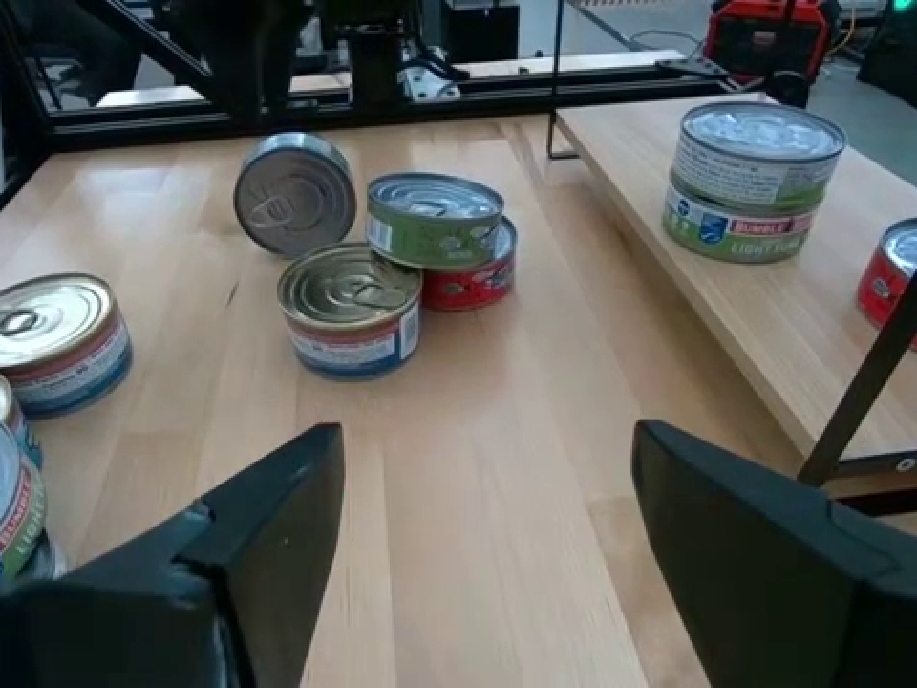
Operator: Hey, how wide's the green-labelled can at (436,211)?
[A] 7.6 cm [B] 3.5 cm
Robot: [A]
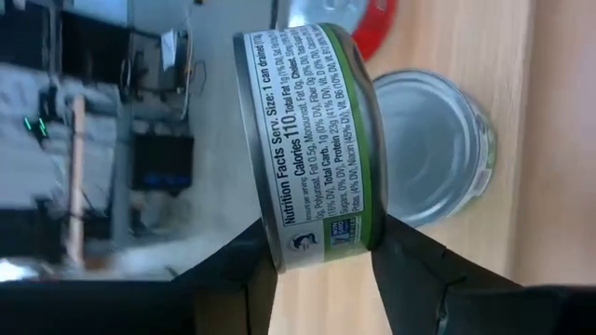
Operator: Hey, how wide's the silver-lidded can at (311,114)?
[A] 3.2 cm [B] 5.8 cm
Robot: [A]
